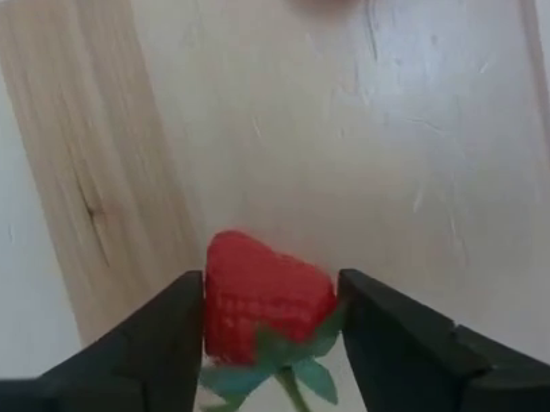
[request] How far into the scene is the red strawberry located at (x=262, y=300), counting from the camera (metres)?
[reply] roughly 0.098 m
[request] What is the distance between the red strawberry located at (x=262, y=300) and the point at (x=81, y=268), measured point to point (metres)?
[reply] roughly 0.055 m
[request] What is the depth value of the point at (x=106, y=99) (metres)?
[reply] roughly 0.112 m
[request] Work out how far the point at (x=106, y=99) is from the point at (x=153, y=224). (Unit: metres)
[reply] roughly 0.036 m
